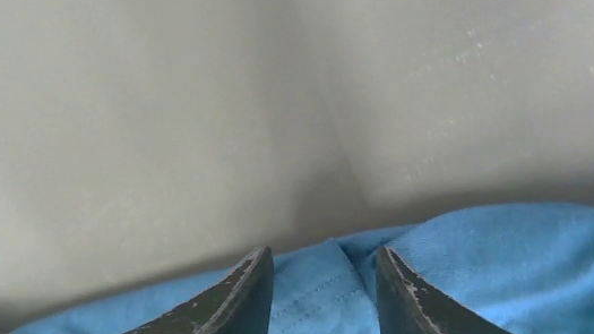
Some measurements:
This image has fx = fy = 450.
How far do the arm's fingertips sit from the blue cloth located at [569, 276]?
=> I'd put it at 7.6cm.
